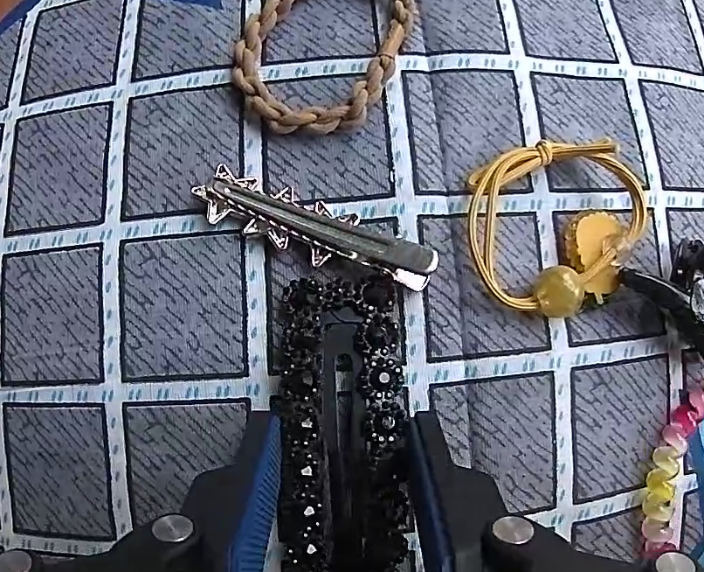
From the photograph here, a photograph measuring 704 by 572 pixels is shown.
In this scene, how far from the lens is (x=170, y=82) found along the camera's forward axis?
14.5 cm

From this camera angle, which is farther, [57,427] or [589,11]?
[589,11]

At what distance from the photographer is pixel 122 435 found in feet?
0.428

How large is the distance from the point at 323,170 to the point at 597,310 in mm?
85

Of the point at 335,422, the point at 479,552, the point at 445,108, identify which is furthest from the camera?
the point at 445,108

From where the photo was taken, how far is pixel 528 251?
0.142 meters

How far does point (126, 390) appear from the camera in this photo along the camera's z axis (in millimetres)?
132

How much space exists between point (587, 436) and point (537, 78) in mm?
106

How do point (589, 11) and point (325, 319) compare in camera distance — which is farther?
point (589, 11)

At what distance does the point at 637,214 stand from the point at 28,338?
175mm

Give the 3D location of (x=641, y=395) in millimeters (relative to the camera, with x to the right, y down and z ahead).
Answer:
(84, 32, 138)

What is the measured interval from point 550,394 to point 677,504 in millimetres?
59

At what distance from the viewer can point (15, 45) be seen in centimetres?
14.6

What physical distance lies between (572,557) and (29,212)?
15.9 cm

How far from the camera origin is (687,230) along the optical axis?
14.6 centimetres

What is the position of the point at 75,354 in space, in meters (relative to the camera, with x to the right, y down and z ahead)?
(-0.075, 0.019, 0.133)

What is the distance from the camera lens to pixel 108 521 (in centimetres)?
12.6

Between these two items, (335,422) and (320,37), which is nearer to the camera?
(335,422)

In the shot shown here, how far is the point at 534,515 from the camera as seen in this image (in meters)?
0.132

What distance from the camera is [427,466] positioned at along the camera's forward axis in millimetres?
101

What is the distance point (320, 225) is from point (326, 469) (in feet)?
0.198

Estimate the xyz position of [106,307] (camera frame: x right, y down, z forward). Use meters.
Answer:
(-0.066, 0.006, 0.135)

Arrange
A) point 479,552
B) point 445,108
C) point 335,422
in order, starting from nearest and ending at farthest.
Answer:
point 479,552, point 335,422, point 445,108
